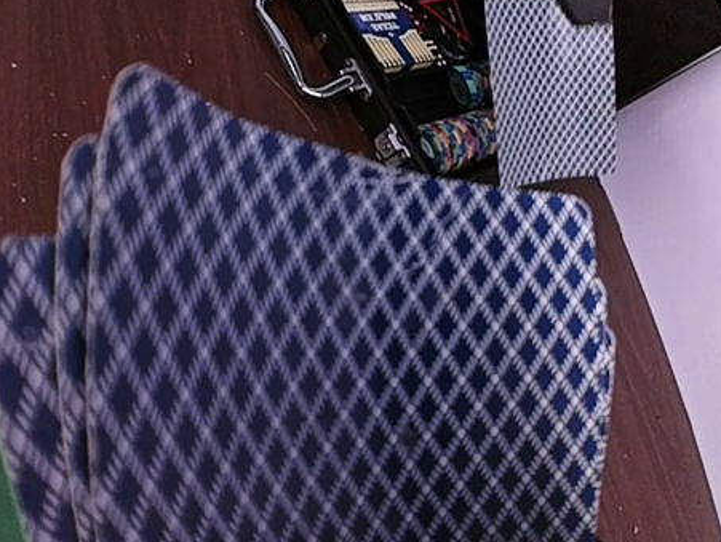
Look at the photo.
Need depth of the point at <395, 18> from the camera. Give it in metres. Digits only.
0.407

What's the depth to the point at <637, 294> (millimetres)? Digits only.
512

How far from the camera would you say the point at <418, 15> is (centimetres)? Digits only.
43.6

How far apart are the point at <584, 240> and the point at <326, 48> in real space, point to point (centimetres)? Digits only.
35.7

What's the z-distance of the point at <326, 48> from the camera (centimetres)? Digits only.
37.9

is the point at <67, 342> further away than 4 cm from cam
Yep

